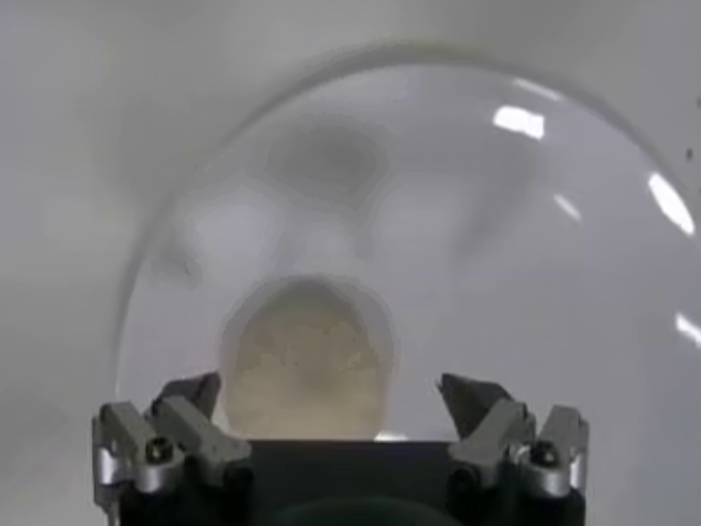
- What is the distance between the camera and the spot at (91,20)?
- About 0.293 meters from the camera.
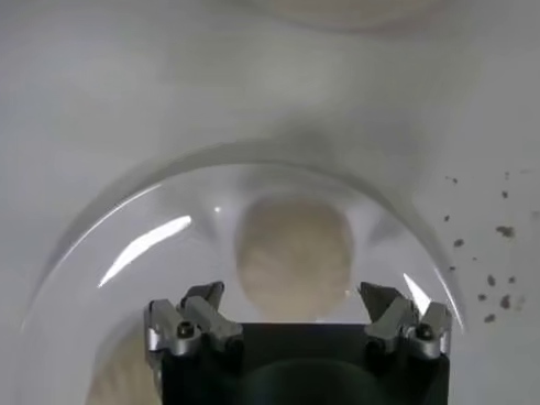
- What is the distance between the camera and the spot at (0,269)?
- About 0.257 meters from the camera.
